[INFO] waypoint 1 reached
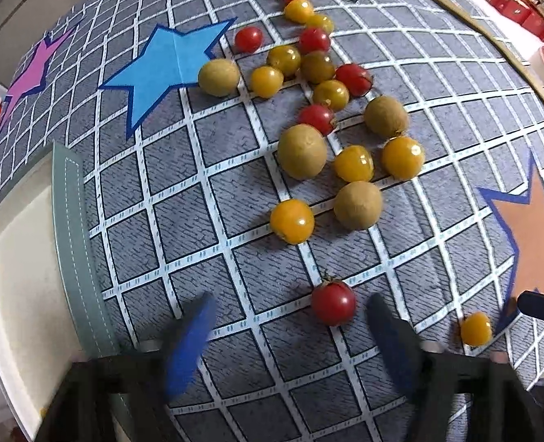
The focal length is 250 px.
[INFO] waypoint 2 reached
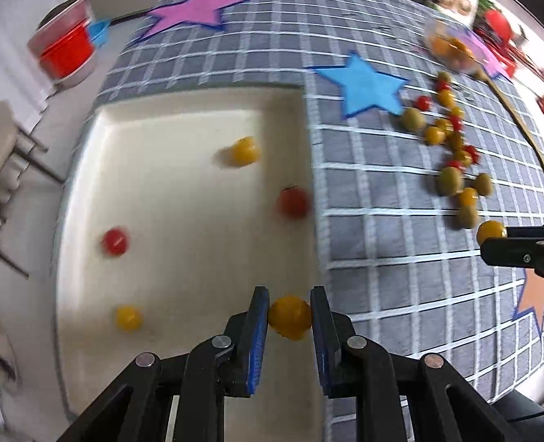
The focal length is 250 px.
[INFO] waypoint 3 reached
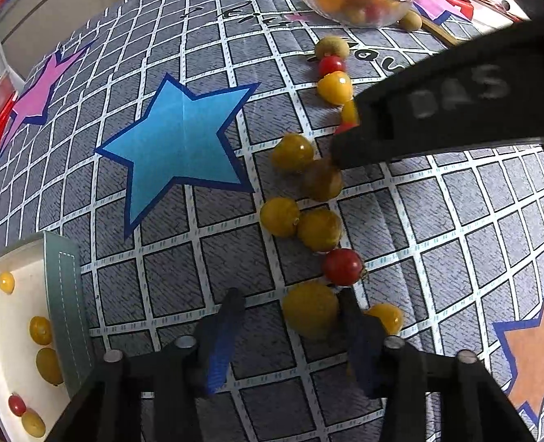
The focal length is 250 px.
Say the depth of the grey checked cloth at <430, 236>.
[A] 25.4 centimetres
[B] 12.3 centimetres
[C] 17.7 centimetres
[B]
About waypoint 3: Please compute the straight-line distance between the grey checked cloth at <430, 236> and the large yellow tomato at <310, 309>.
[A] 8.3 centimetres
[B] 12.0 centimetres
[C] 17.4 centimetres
[A]
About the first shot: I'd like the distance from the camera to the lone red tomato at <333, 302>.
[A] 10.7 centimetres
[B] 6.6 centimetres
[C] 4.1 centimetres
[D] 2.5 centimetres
[A]
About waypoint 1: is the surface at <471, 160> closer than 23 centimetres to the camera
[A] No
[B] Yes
[B]
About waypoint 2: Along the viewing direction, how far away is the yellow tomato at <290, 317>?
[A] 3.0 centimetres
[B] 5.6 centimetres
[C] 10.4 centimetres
[C]
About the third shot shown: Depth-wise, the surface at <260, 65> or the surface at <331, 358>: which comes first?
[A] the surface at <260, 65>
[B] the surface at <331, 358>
[B]
